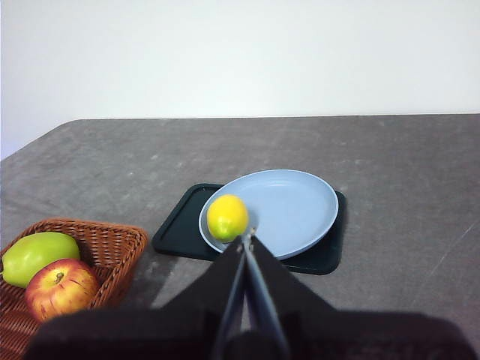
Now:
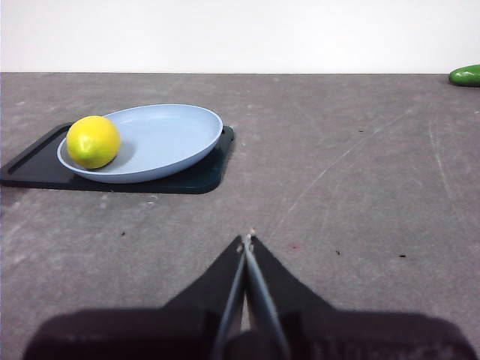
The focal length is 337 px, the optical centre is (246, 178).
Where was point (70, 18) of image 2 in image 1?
[189, 74]
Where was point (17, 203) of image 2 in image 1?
[172, 273]
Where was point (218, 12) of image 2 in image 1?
[323, 61]
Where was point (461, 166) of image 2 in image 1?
out of view
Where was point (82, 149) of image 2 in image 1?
[222, 230]
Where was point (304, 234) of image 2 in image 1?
hidden
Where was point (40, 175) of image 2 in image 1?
[185, 244]
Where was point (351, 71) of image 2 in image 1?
[466, 110]
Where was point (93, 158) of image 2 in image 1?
[230, 238]
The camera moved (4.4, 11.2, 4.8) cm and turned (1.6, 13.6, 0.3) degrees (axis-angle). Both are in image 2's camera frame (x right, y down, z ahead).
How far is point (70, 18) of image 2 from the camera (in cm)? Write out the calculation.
Same point in image 1: (189, 74)
Lens distortion: small
Corrected for the turn = (189, 74) rotated by (-1.6, -13.6, -0.3) degrees = (102, 78)
Parallax in y = 78 - 18 = 60 px
Pixels from centre = 78 - 178 = -100 px
Depth = (focal length × move down - pixels from centre × move ahead) / parallax = (337 × 11.2 - (-100) × 4.8) / 60 = (3774.4 - (-480)) / 60 = 4254.4 / 60 = 70.9 cm
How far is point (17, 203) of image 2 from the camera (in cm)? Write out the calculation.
Same point in image 1: (172, 273)
Lens distortion: small
Corrected for the turn = (172, 273) rotated by (-1.6, -13.6, -0.3) degrees = (81, 293)
Parallax in y = 293 - 203 = 90 px
Pixels from centre = 293 - 178 = 115 px
Depth = (focal length × move down - pixels from centre × move ahead) / parallax = (337 × 11.2 - 115 × 4.8) / 90 = (3774.4 - 552) / 90 = 3222.4 / 90 = 35.8 cm
